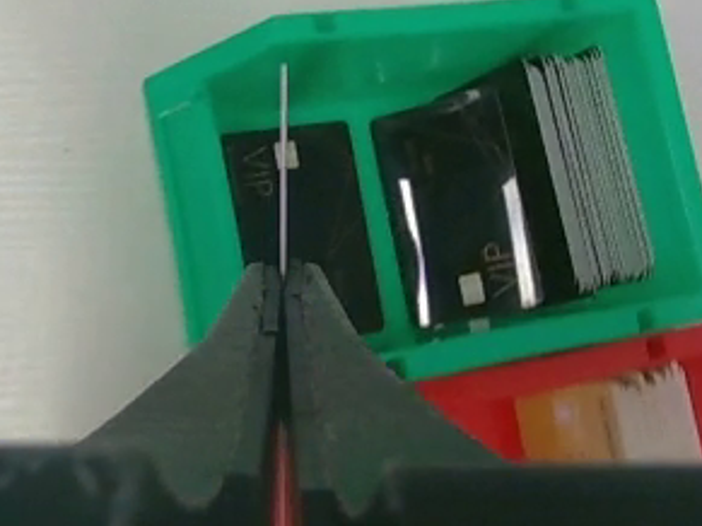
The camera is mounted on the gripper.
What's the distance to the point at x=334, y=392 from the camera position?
9.6 cm
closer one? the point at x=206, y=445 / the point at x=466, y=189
The point at x=206, y=445
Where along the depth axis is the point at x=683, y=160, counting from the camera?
32.9 cm
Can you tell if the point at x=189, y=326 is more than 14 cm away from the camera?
Yep
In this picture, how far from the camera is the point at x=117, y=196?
35.3 cm
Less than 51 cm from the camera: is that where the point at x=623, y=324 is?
Yep
